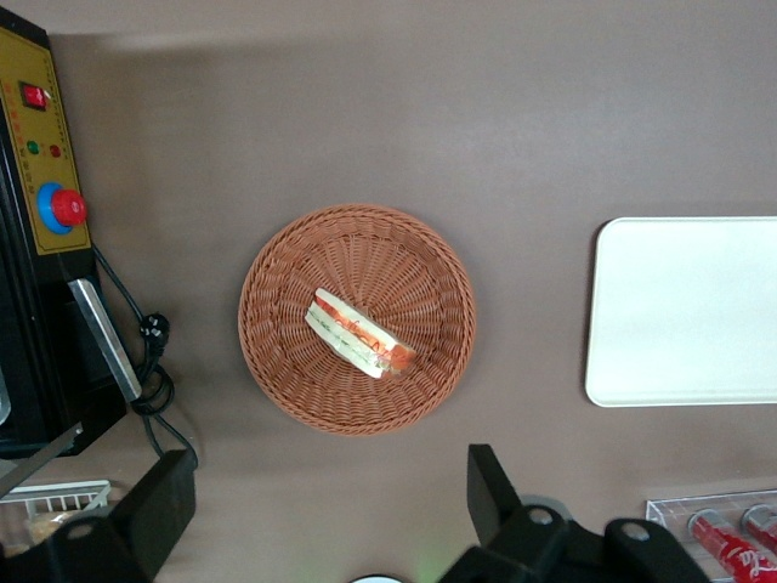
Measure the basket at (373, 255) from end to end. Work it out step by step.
Actual size ≈ 29.1 cm
Opposite edges: (238, 319), (474, 319)
Size in pixels = 474 - 238 = 236 px
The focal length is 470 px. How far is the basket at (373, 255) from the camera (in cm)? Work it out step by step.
Distance from the camera = focal length × actual size / size in pixels = 470 × 29.1 / 236 = 58.0 cm
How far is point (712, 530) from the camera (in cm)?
67.4
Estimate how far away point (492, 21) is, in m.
0.575
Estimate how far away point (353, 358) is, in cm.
53.7
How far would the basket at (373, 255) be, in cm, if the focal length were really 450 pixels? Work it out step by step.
Distance from the camera = focal length × actual size / size in pixels = 450 × 29.1 / 236 = 55.5 cm
